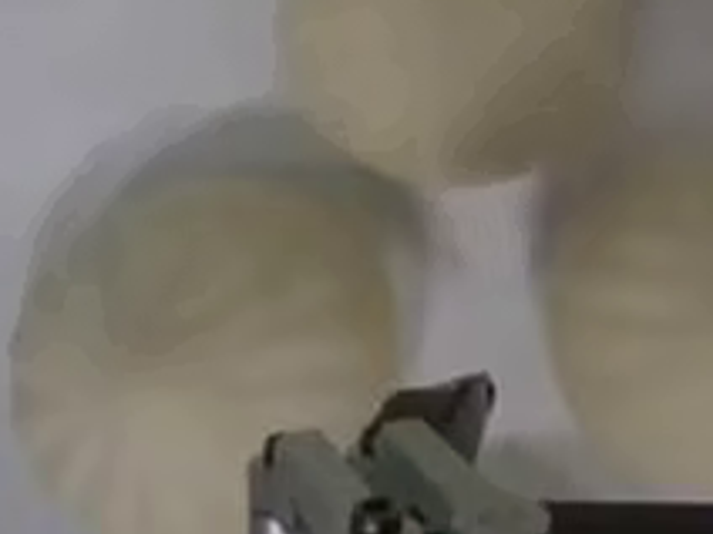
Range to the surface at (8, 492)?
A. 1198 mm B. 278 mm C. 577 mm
B.
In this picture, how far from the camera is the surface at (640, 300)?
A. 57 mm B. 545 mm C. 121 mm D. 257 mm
D.
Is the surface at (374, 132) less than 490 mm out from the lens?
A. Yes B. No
A.
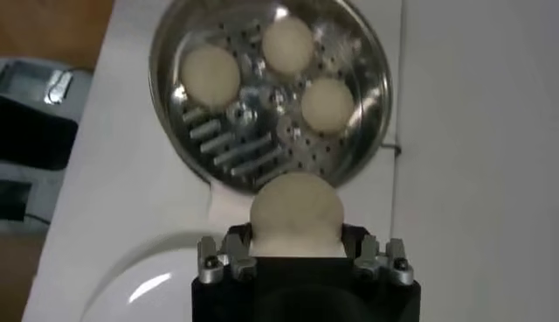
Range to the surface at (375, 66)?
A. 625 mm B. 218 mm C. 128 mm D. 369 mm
D.
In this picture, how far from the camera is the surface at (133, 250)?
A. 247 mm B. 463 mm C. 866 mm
B.
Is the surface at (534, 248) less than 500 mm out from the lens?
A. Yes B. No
A.
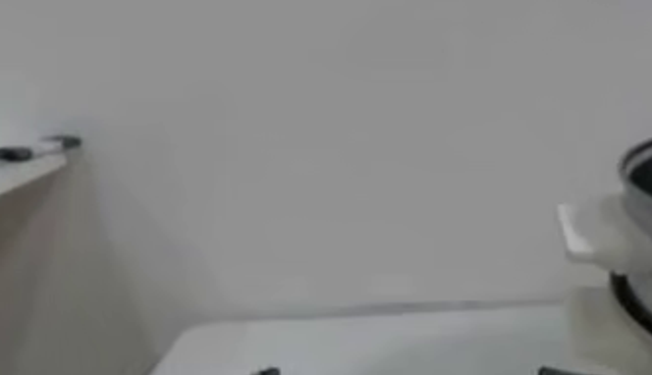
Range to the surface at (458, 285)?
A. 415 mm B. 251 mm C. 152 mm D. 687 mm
D.
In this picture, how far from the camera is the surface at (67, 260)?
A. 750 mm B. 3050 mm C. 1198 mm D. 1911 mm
A.
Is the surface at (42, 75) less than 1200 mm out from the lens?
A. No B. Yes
B.
